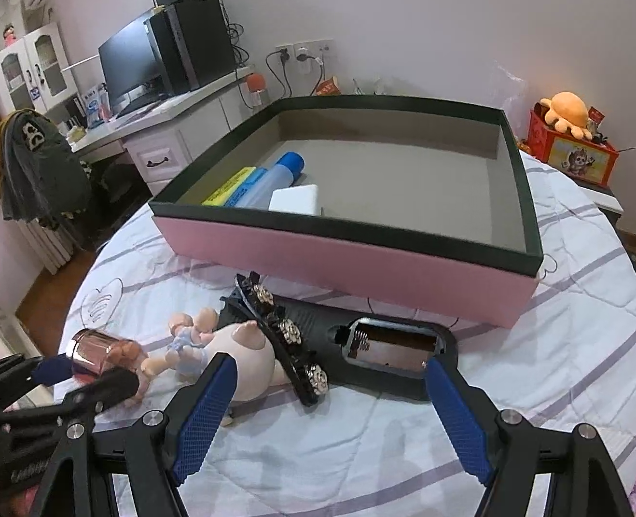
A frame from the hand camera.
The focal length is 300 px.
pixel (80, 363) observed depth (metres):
0.137
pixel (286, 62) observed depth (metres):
1.039
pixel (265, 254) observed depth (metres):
0.199
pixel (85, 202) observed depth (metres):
0.972
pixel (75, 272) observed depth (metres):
1.531
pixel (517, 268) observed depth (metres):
0.123
